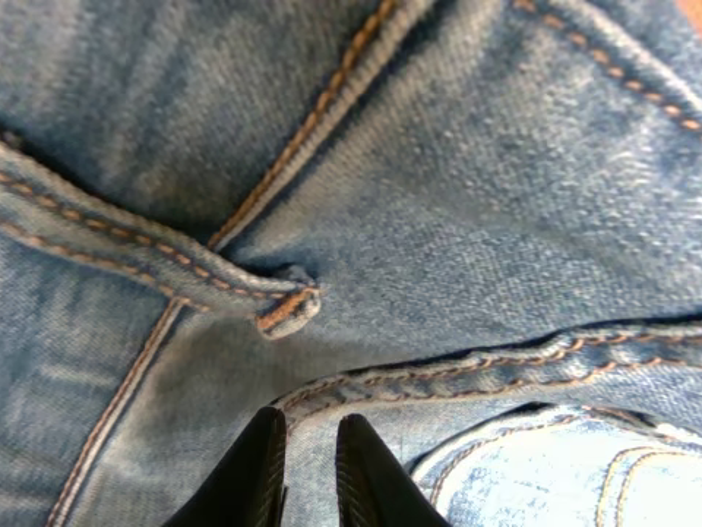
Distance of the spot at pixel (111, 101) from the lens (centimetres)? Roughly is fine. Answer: approx. 11 centimetres
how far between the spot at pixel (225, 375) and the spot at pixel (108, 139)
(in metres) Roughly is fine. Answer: approx. 0.07 metres
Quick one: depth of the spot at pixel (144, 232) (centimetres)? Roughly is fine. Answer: approx. 12 centimetres
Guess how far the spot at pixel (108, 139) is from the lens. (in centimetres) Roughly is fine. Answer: approx. 11 centimetres
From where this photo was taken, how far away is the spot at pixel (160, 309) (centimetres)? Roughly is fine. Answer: approx. 13 centimetres
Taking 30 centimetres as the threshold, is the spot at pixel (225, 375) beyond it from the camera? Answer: no
